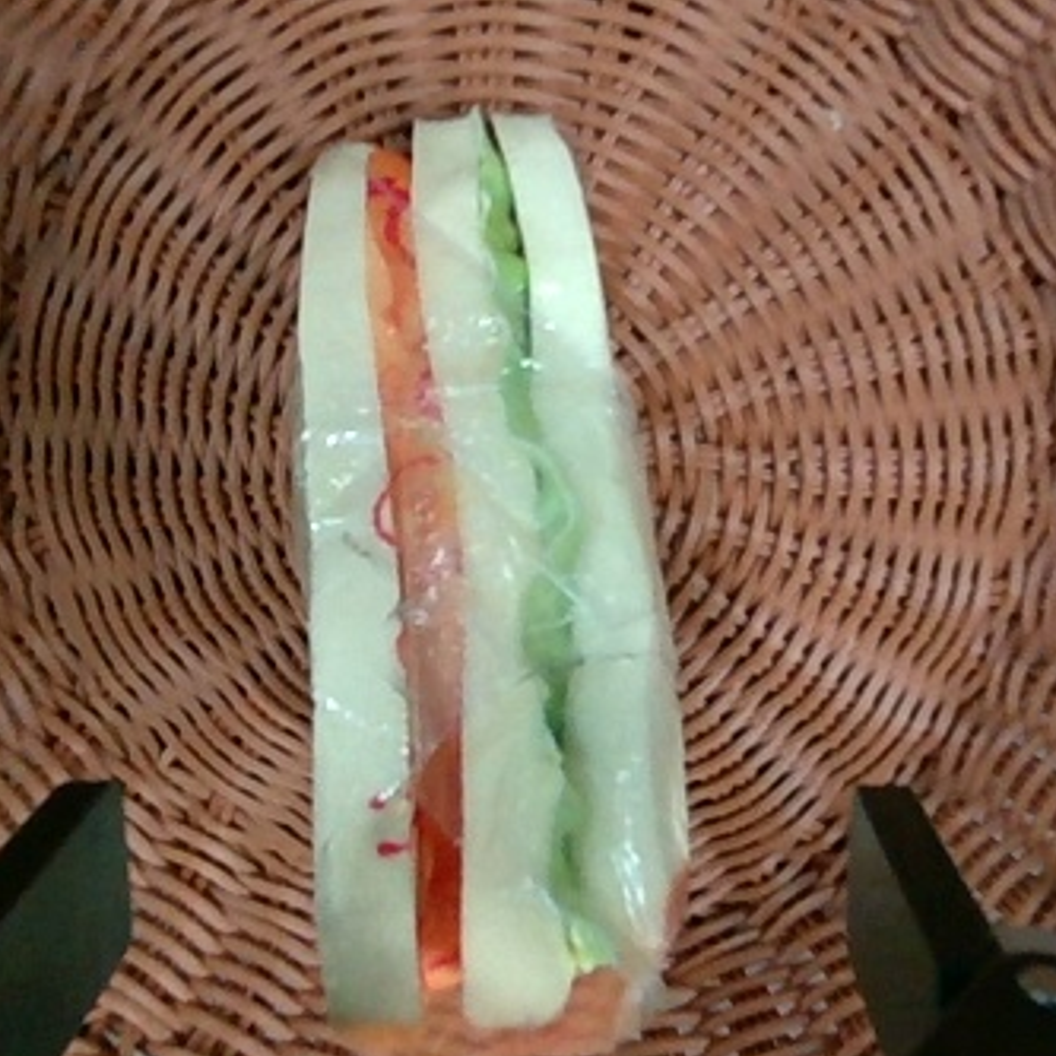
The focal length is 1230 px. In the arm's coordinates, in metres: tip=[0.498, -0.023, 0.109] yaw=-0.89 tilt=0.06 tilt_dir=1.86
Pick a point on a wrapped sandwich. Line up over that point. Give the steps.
Wrapped sandwich: pixel (480, 648)
Going straight down, the gripper lands at: (503, 784)
Error right in the picture ≈ -0.004 m
Error up in the picture ≈ 0.016 m
Picture right, in the arm's axes = (cos(yaw), sin(yaw)) = (cos(-0.89), sin(-0.89)) = (0.629, -0.777)
Picture up, in the arm's axes = (-sin(yaw), cos(yaw)) = (0.777, 0.629)
Move = error right · picture right + error up · picture up = -0.004 · (0.629, -0.777) + 0.016 · (0.777, 0.629) = (0.010, 0.013) m
Goal = tip + move = (0.498, -0.023) + (0.010, 0.013) = (0.508, -0.010) m
Distance to move = √(0.010² + 0.013²) = 0.016 m
Lined up to begin with (within 0.02 m)? 0.016 < 0.02, so yes
